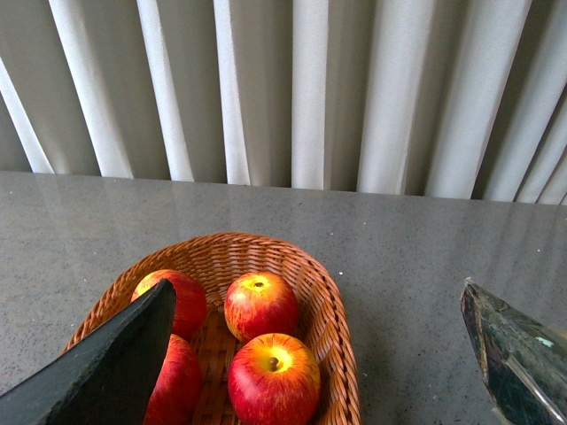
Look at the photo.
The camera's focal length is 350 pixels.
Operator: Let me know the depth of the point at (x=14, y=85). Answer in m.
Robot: 0.621 metres
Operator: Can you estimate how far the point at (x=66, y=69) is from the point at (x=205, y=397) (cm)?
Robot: 64.1 centimetres
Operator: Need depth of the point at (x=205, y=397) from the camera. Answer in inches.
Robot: 12.1 inches
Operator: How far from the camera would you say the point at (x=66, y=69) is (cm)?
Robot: 64.6 centimetres
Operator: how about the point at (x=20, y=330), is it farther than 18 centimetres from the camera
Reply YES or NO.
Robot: YES
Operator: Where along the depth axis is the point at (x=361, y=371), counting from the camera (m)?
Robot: 0.352 metres
